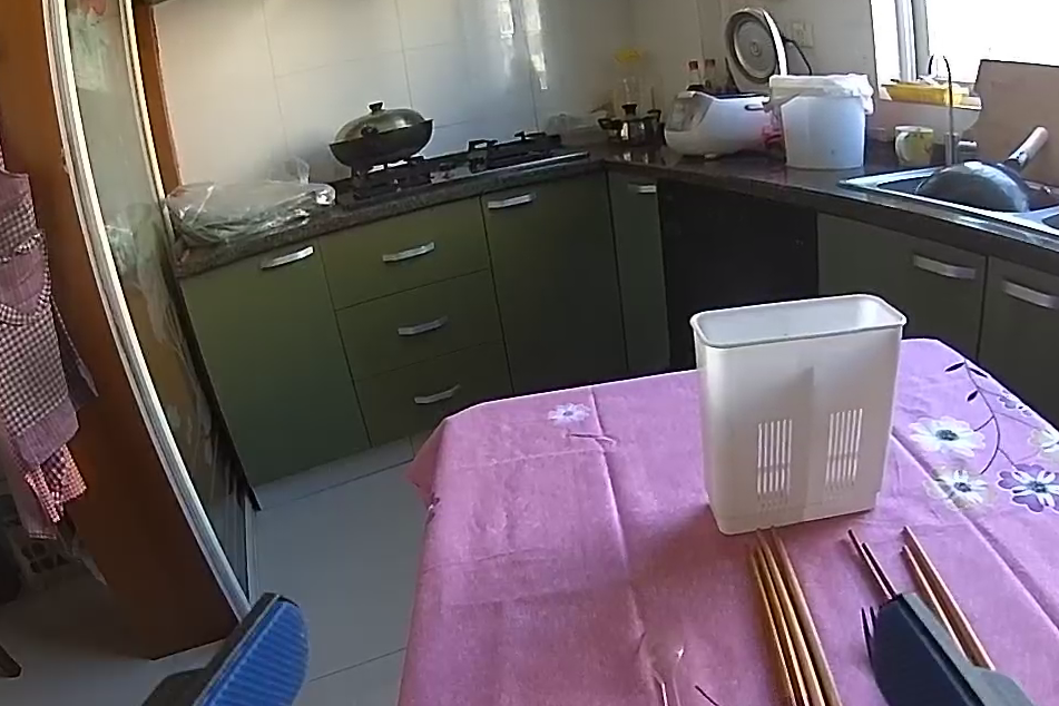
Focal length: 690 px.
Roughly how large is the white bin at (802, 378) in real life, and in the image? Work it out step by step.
Physical span ≈ 16.3 cm
Edges: (796, 301), (814, 518)
Span in pixels = √((814 − 796)² + (518 − 301)²) = 218 px
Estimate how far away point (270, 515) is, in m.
1.88
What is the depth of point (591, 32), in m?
2.31
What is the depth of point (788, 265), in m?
1.38
